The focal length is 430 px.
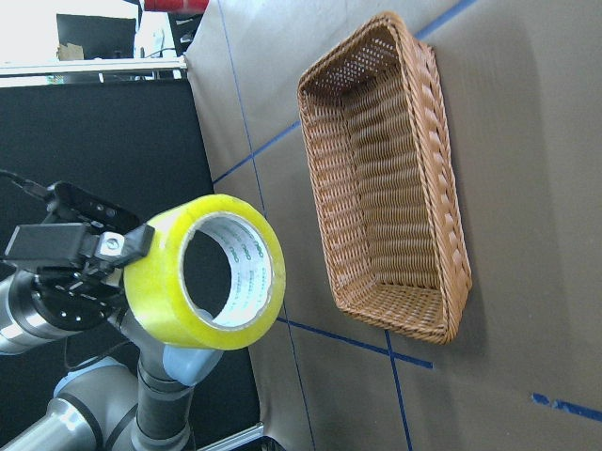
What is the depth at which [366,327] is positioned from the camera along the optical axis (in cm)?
72.1

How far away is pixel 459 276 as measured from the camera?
46.9 centimetres

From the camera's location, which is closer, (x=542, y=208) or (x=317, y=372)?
(x=542, y=208)

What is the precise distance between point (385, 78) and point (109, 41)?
1.949 m

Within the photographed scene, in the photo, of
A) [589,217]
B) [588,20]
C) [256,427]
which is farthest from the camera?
[256,427]

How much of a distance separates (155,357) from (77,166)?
1.016 m

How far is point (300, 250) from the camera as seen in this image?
0.894 metres

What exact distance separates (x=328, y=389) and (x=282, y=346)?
23.3 centimetres

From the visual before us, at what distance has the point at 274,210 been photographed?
3.203 feet

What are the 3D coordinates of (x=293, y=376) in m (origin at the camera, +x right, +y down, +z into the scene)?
(-0.020, 0.377, 1.076)

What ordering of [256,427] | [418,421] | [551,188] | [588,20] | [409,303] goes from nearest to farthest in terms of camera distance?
1. [588,20]
2. [551,188]
3. [409,303]
4. [418,421]
5. [256,427]

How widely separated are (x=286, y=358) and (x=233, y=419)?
462 millimetres

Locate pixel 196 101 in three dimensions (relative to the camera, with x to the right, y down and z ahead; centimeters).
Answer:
(-33.7, -38.9, 138.4)

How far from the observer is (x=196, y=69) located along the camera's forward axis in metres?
1.314

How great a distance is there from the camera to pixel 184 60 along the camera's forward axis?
1.388 m

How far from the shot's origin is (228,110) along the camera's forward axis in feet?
3.684

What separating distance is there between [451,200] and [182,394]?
370 millimetres

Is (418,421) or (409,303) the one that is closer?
(409,303)

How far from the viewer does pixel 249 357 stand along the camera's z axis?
142.9 centimetres

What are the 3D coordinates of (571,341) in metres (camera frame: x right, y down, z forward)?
(0.248, 0.108, 0.399)

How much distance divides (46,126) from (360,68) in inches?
41.87

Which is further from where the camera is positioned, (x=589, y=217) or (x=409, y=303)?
(x=409, y=303)

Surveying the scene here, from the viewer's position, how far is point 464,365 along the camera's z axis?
1.748ft
